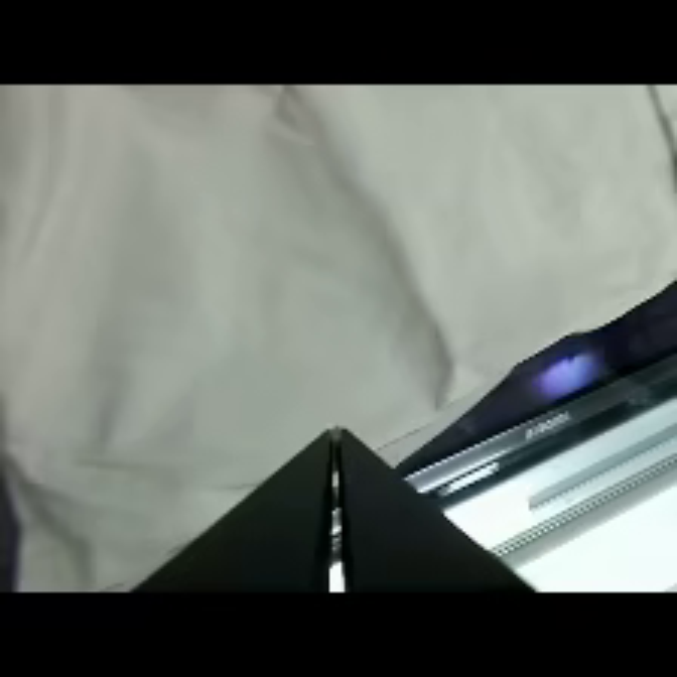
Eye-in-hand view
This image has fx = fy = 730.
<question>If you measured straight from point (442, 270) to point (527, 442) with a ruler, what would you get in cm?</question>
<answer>11.1</answer>
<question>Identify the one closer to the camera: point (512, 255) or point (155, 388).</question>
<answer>point (155, 388)</answer>
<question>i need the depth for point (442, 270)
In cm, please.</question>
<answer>35.1</answer>
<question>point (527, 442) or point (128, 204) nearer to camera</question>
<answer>point (128, 204)</answer>
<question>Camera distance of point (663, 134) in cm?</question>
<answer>38.5</answer>
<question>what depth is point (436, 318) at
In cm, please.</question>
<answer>35.5</answer>
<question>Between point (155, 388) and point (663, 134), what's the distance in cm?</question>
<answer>29.4</answer>
